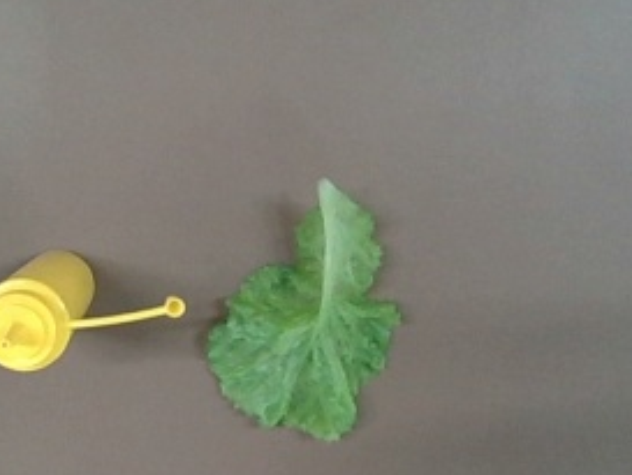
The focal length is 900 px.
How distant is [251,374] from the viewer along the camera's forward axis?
1.929 feet

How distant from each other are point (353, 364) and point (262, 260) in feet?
0.300

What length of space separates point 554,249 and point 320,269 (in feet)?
0.524

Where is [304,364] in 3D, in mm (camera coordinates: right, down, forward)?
(-8, 84, 586)

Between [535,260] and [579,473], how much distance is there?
156mm

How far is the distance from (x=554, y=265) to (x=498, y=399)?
0.321ft

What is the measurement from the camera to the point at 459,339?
61.7cm

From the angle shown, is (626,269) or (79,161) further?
(626,269)

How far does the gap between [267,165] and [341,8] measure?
108mm

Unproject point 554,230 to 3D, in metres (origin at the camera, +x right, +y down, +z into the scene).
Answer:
(0.155, -0.003, 0.618)

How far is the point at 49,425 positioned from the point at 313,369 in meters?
0.182

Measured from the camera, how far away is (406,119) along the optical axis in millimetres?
595

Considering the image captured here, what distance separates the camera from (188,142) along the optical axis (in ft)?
1.890

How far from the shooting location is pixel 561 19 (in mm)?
603

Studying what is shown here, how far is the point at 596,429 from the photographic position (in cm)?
63.9

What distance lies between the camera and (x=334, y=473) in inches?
24.23

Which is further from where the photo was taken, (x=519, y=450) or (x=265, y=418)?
(x=519, y=450)

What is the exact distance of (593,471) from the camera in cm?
64.2

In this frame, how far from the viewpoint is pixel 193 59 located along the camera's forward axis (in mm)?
571

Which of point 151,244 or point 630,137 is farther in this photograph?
point 630,137

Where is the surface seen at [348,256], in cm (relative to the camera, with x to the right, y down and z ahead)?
(1.9, 1.2, 57.4)
